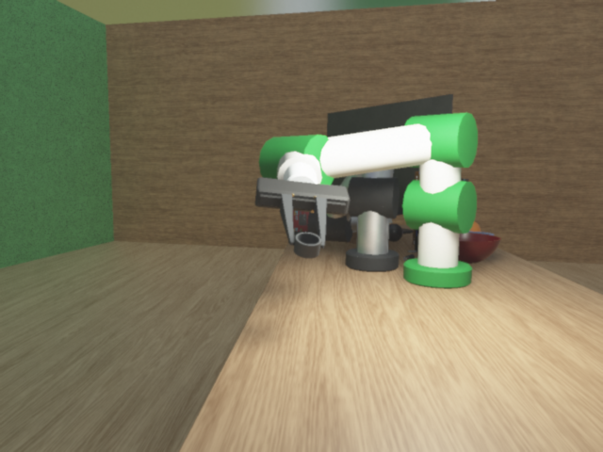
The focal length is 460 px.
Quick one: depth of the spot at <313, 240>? approximately 24.0 inches
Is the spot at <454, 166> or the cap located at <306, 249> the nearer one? the cap located at <306, 249>
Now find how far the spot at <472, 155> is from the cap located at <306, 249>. approximately 17.8 inches
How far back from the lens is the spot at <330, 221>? approximately 45.6 inches
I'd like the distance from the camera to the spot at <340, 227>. approximately 45.2 inches
